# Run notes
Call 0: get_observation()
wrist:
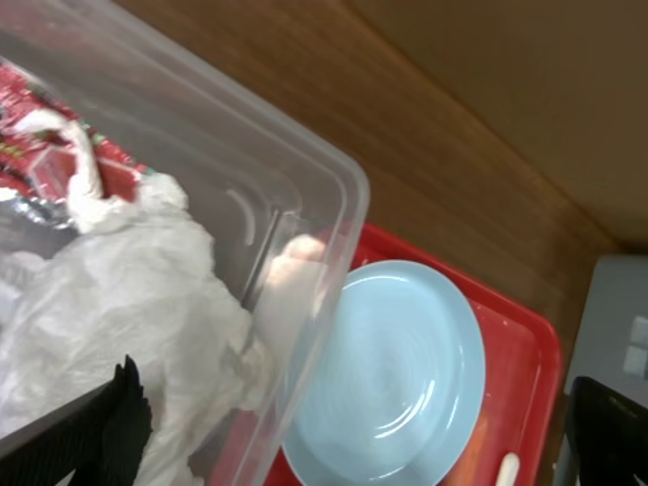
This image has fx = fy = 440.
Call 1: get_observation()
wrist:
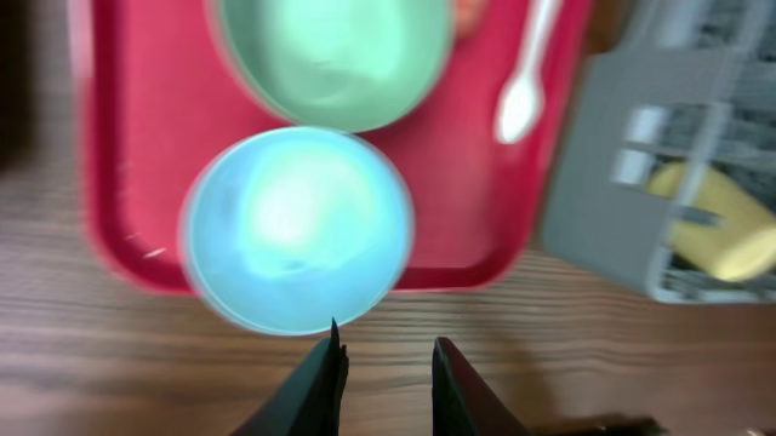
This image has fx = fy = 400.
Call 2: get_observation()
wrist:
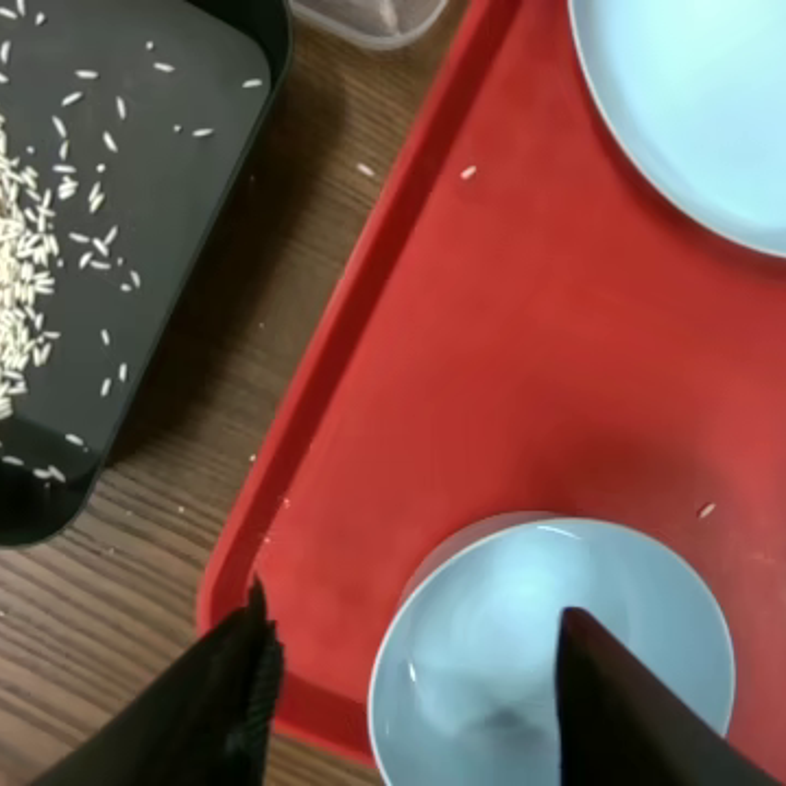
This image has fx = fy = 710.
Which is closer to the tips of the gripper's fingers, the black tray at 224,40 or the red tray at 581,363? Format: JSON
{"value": "red tray"}
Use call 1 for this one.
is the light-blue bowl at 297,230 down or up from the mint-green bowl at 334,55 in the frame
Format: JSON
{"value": "down"}
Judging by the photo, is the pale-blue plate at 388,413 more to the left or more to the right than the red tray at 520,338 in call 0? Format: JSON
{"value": "left"}
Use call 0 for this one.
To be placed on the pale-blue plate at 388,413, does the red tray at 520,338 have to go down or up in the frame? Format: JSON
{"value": "down"}
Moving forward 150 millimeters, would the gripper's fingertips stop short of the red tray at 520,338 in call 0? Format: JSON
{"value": true}
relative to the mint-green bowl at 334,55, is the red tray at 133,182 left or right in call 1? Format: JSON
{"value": "left"}
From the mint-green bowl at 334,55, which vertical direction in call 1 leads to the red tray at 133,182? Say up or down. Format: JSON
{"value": "down"}
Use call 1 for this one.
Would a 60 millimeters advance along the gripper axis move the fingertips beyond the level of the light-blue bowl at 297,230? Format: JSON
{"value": false}
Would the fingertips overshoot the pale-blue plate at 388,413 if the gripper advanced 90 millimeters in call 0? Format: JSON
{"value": false}
